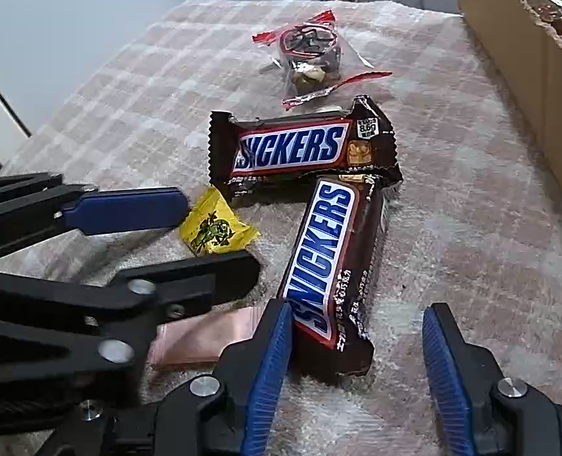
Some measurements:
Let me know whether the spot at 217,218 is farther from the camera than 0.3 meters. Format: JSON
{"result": false}
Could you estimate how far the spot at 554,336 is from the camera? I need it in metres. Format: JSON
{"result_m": 0.102}
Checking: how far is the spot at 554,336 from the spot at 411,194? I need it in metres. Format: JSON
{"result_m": 0.079}
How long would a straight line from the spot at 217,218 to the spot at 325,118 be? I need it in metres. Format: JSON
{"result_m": 0.060}
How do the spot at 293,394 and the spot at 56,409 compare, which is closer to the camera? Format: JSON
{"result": "spot at 56,409"}
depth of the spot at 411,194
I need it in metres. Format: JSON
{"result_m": 0.151}
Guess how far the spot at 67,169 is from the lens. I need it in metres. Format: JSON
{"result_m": 0.247}
